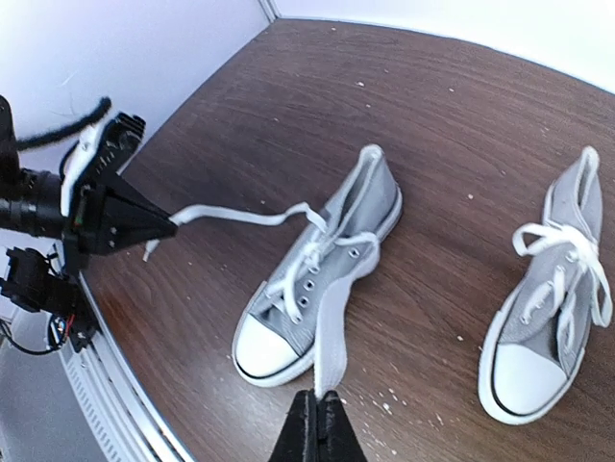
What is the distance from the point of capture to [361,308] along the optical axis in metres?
0.311

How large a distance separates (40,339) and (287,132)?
0.603 metres

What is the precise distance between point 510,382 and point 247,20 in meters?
0.859

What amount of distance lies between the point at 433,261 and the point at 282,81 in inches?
15.98

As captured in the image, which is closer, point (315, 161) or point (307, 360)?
point (307, 360)

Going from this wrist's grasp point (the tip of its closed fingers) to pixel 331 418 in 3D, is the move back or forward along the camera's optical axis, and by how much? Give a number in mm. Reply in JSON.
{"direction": "back", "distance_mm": 19}

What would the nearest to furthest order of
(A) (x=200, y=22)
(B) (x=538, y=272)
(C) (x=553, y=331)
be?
(C) (x=553, y=331) < (B) (x=538, y=272) < (A) (x=200, y=22)

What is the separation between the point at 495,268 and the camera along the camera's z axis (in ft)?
0.924

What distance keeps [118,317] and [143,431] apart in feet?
0.571

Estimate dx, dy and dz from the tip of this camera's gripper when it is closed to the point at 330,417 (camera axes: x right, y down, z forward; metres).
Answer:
(0.003, -0.006, -0.018)

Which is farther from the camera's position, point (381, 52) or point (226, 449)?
point (381, 52)

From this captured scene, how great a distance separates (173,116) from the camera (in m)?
0.607

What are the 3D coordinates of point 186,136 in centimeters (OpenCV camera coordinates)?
(-22.9, -16.8, 55.3)

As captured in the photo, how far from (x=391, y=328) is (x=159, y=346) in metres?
0.284

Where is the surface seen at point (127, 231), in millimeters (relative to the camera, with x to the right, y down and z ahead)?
(-169, 3, 266)

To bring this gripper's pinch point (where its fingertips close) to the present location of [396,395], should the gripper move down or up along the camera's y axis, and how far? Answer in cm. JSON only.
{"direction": "down", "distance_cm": 9.6}

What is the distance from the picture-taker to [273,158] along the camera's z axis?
44.6 cm

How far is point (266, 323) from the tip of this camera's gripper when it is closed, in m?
0.203

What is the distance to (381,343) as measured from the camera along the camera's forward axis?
289 millimetres

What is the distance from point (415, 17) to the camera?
0.489 m

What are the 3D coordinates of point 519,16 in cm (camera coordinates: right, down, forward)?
(31.7, -32.2, 35.5)

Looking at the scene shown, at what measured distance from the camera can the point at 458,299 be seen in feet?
0.924

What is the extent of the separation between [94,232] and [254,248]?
0.193m

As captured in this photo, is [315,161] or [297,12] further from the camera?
[297,12]

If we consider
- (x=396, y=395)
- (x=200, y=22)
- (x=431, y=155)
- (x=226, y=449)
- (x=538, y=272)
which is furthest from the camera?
(x=200, y=22)

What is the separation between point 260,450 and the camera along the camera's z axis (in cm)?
27.2

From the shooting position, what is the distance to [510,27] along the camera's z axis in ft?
1.246
